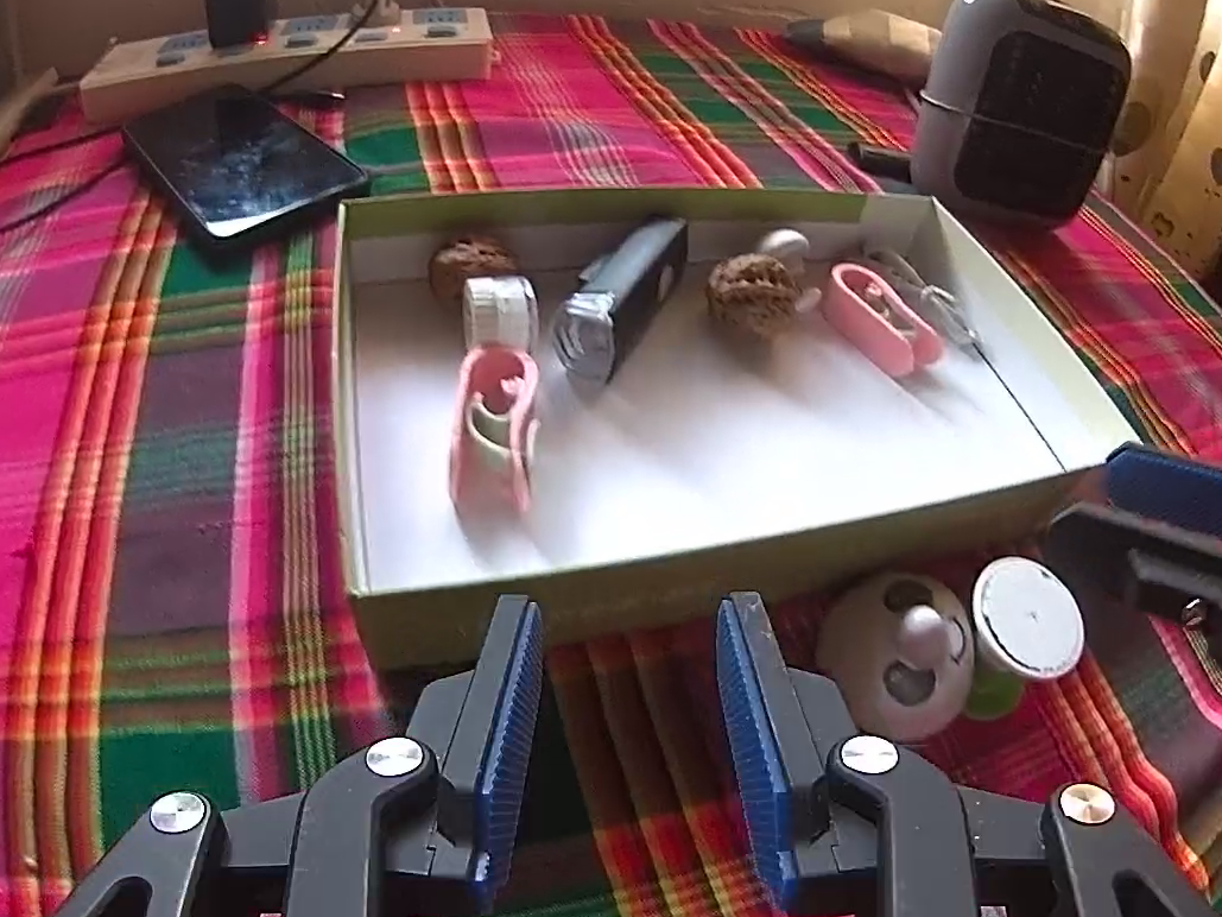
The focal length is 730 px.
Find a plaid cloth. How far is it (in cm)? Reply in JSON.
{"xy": [33, 456], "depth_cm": 17.5}
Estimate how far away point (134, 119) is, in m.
0.30
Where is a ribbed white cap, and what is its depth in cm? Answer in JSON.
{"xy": [499, 310], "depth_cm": 20.9}
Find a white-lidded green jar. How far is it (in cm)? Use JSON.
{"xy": [1024, 623], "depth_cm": 15.7}
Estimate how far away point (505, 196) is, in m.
0.24
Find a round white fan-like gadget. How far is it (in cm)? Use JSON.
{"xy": [899, 655], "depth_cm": 16.2}
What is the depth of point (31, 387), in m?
0.19
